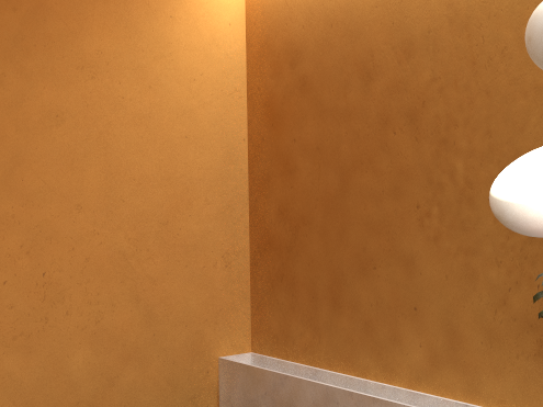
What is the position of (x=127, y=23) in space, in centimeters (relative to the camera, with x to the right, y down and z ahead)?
(-84, -105, 565)

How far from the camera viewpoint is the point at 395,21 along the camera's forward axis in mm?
5061

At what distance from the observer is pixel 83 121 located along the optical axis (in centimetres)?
549

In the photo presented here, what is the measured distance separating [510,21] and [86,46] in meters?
2.39

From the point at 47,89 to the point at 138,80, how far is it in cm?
58

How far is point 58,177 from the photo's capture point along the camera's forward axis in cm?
540

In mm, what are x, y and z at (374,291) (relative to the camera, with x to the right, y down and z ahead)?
(555, 471, 5270)

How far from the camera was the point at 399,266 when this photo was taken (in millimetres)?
5106

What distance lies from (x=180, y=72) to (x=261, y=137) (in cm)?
65

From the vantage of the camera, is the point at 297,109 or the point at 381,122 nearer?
the point at 381,122

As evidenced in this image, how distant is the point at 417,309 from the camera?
5018 millimetres

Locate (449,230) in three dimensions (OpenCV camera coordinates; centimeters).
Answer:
(88, 13, 482)

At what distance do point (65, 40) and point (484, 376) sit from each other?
2.88 meters

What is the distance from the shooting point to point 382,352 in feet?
17.2

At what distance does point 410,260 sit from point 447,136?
2.25 ft

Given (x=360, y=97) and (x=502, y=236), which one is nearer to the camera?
(x=502, y=236)

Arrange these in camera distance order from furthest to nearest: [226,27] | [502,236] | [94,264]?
[226,27] > [94,264] > [502,236]

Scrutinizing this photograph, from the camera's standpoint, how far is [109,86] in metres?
5.58

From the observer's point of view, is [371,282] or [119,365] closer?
[371,282]

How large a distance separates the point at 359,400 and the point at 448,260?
34.0 inches

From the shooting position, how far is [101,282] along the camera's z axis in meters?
5.57

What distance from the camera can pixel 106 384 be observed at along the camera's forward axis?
221 inches

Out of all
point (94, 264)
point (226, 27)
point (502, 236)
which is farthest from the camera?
point (226, 27)
